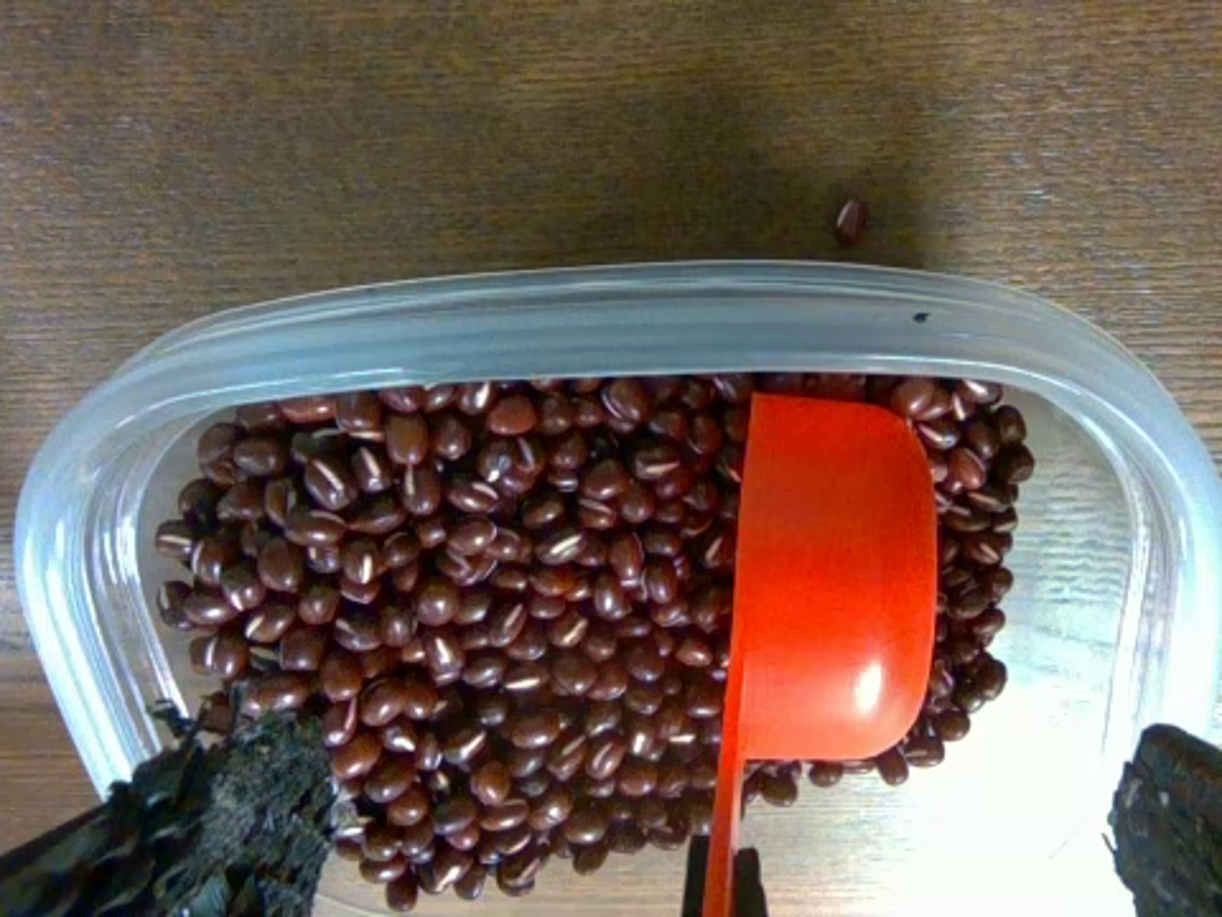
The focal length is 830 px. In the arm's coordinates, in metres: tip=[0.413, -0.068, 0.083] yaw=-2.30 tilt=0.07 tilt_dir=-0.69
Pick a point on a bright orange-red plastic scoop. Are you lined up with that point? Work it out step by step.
Bright orange-red plastic scoop: pixel (836, 510)
Where the gripper would land: (736, 666)
Error right in the image ~ 0.012 m
Error up in the image ~ 0.019 m
Image right, in the arm's axes = (cos(yaw), sin(yaw)) = (cos(-2.30), sin(-2.30)) = (-0.666, -0.746)
Image up, in the arm's axes = (-sin(yaw), cos(yaw)) = (0.746, -0.666)
Move = error right * image right + error up * image up = 0.012 * (-0.666, -0.746) + 0.019 * (0.746, -0.666) = (0.006, -0.022) m
Target = tip + move = (0.413, -0.068) + (0.006, -0.022) = (0.419, -0.090) m
Length of the move = sqrt(0.006**2 + (-0.022)**2) = 0.023 m
Lined up (within 0.02 m)? 0.023 >= 0.02, so no
